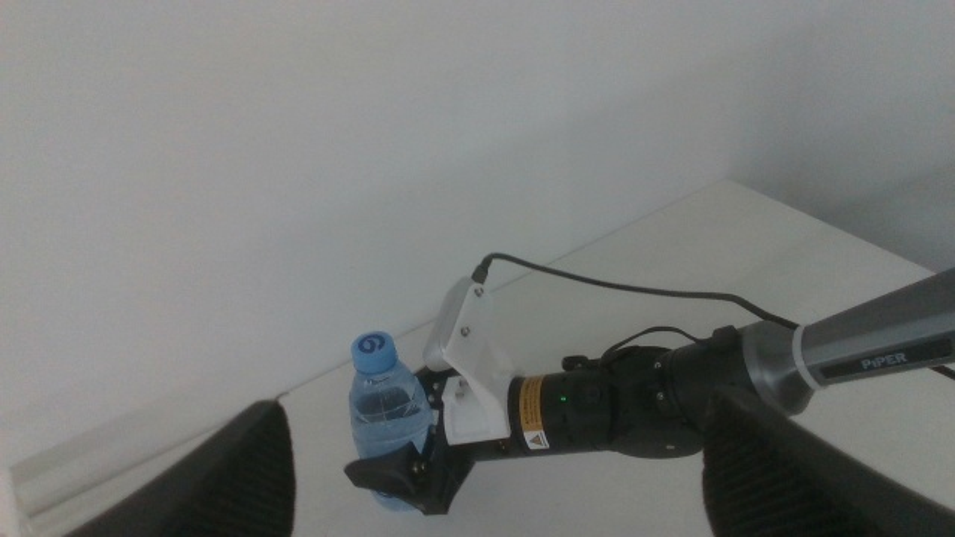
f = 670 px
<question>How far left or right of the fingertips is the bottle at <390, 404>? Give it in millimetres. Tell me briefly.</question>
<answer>66 mm left, approximately.</answer>
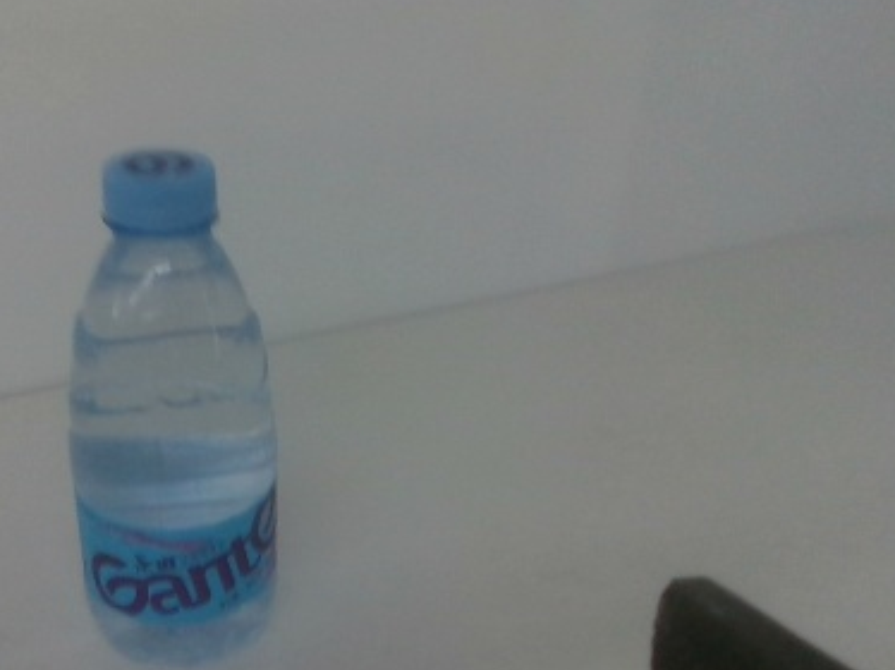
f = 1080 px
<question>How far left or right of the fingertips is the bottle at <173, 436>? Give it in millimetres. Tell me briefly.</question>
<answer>35 mm left, approximately.</answer>
